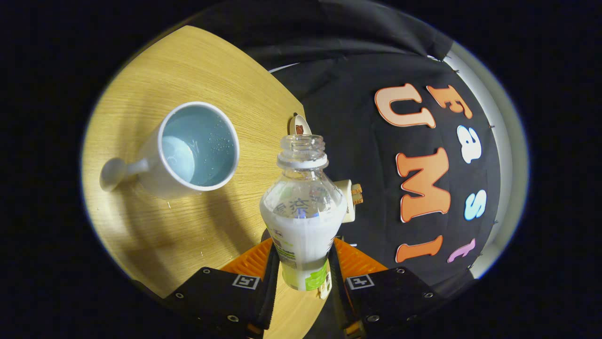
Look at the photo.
Order the spot at pixel [435, 192] and the spot at pixel [205, 194] by distance to the camera: which is closest?
a) the spot at pixel [435, 192]
b) the spot at pixel [205, 194]
Answer: b)
Quick one: depth of the spot at pixel [338, 174]?
a) 72.5 centimetres
b) 51.0 centimetres
c) 35.9 centimetres
Answer: a)
The spot at pixel [312, 169] closer than the spot at pixel [353, 100]?
a) No
b) Yes
Answer: b)
